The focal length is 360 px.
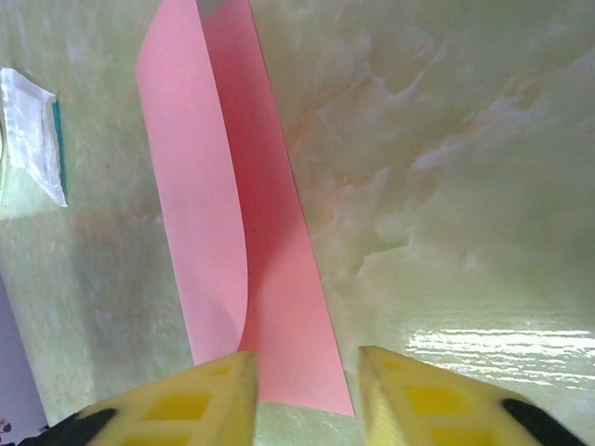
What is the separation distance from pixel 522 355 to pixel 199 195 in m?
0.164

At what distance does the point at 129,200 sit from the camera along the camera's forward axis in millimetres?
257

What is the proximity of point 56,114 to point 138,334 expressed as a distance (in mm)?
197

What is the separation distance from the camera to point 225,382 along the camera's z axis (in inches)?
2.87

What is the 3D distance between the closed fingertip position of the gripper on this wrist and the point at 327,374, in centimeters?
8.5

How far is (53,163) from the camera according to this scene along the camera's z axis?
32.0 cm

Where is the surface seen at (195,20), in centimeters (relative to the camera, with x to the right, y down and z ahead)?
(-5.0, -9.7, 17.1)

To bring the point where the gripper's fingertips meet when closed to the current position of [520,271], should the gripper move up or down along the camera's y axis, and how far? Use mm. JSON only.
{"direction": "up", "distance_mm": 22}

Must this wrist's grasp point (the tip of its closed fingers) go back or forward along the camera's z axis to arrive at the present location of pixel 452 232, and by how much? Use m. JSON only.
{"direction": "forward", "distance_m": 0.028}

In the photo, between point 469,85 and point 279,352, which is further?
point 279,352

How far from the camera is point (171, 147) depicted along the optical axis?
0.207 metres

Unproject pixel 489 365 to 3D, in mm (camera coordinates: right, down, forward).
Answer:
(64, 48, 122)

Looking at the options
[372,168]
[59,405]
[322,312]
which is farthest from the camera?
[59,405]

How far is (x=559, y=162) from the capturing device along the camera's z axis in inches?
3.87

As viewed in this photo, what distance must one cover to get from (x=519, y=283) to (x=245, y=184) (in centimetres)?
12.1

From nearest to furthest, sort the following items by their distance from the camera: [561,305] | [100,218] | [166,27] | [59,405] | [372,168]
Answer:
[561,305]
[372,168]
[166,27]
[100,218]
[59,405]

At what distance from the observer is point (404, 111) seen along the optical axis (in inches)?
4.80

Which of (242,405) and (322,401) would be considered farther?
(322,401)

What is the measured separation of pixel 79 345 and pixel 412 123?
0.432m

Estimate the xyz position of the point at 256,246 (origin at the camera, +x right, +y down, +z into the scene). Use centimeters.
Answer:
(-2.2, 1.2, 18.2)

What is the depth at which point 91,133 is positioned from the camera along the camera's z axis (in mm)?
273

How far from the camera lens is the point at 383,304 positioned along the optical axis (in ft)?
0.469

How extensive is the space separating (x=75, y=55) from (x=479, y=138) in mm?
284

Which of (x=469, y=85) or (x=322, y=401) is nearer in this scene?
(x=469, y=85)

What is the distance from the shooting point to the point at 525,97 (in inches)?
3.94

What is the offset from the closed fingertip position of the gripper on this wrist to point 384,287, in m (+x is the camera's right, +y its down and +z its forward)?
(0.031, -0.012, 0.049)

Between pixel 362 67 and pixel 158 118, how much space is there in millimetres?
132
